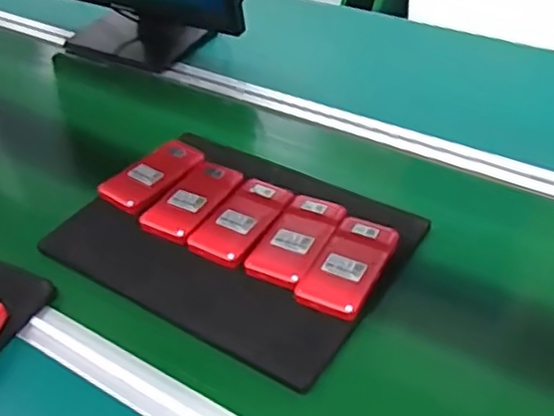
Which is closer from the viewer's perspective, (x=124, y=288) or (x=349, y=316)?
(x=349, y=316)

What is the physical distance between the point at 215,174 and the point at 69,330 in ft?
0.781

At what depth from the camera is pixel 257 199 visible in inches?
29.22

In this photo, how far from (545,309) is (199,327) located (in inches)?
88.27

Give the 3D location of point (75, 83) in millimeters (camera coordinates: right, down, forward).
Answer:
(-383, -237, 1271)

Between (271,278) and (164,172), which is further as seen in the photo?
(164,172)

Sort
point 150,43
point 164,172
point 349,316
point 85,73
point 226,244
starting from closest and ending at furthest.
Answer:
1. point 349,316
2. point 226,244
3. point 164,172
4. point 150,43
5. point 85,73

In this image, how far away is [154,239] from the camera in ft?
2.314

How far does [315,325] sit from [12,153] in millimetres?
1073

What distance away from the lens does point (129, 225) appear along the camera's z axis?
0.732 meters

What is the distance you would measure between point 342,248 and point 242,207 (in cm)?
12.8

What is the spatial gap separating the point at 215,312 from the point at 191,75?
0.517m

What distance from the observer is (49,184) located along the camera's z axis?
148.5cm

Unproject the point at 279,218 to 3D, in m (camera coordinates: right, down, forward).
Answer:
(0.003, 0.011, 0.714)

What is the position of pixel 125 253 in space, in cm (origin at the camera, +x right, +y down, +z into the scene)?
(-16.0, 4.8, 70.8)

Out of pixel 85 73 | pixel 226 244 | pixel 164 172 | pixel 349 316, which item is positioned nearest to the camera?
pixel 349 316

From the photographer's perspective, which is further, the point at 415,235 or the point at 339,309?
the point at 415,235

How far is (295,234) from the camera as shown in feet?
2.257

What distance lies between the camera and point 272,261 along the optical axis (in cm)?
66.8

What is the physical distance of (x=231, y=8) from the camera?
0.935 m

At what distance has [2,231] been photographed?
1471 mm

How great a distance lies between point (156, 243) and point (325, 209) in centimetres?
18.3

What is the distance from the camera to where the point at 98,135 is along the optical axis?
138.2cm
